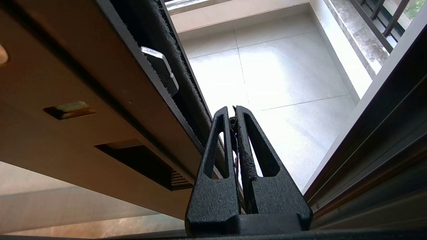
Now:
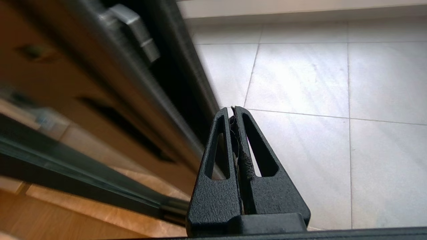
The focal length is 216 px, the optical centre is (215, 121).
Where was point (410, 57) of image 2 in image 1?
[284, 51]
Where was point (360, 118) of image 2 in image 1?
[259, 110]
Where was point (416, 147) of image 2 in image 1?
[302, 122]
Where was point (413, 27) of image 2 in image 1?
[281, 27]
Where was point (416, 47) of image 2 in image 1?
[286, 43]
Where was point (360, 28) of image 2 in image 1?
[245, 34]
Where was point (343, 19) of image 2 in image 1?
[230, 29]
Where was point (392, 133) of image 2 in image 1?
[285, 115]
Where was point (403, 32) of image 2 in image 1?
[275, 32]
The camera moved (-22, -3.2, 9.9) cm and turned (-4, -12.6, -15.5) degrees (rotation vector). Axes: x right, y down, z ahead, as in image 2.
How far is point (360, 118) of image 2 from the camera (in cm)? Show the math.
Match in image 1: (259, 110)
Lens distortion: small
Without the rotation = (259, 110) rotated by (4, 12.6, 15.5) degrees = (315, 113)
Shift in x = 315 - 360 = -45 px
Pixels from centre = 315 - 215 = 100 px
Depth = (focal length × move right - pixels from centre × move ahead) / shift = (216 × (-22) - 100 × 9.9) / (-45) = (-4752 - 990) / (-45) = -5742 / (-45) = 127.6 cm
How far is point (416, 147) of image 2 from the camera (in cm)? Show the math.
Match in image 1: (302, 122)
Lens distortion: small
Without the rotation = (302, 122) rotated by (4, 12.6, 15.5) degrees = (361, 139)
Shift in x = 361 - 416 = -55 px
Pixels from centre = 361 - 215 = 146 px
Depth = (focal length × move right - pixels from centre × move ahead) / shift = (216 × (-22) - 146 × 9.9) / (-55) = (-4752 - 1445.4) / (-55) = -6197.4 / (-55) = 112.7 cm
